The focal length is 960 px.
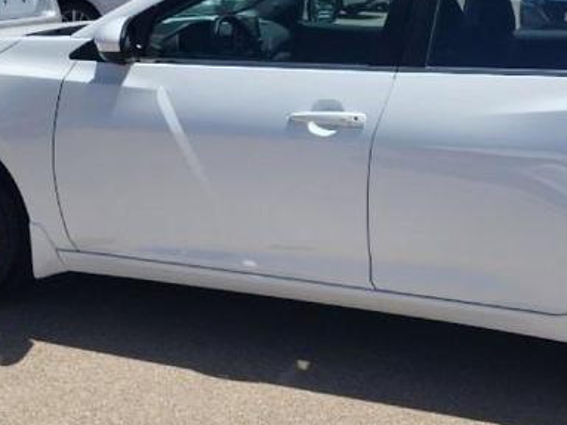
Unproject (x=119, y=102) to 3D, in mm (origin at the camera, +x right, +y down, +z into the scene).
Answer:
(-592, -402, 3572)

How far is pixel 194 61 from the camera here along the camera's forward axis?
3.54 m

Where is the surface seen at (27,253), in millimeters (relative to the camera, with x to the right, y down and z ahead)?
(-1010, 161, 3969)

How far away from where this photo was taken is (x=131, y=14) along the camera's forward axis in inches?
142

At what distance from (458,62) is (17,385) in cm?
188

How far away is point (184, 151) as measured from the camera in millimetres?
3462

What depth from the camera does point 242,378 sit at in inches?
137

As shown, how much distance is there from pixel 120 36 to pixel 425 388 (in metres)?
1.67

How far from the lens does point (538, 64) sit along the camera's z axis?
3036 mm

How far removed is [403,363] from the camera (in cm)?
359

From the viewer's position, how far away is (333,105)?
3223 mm

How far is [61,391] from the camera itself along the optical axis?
3.42 meters

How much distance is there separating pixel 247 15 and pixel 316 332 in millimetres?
1271

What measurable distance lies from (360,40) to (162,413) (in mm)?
1424

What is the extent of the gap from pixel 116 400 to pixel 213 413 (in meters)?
0.35

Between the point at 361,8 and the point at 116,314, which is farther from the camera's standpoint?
the point at 116,314

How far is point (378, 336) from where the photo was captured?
3823 millimetres

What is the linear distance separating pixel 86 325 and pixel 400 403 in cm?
137

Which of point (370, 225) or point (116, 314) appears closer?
point (370, 225)

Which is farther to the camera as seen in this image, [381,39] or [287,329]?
[287,329]

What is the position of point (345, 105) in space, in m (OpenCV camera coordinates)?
(0.21, -0.36, 3.21)
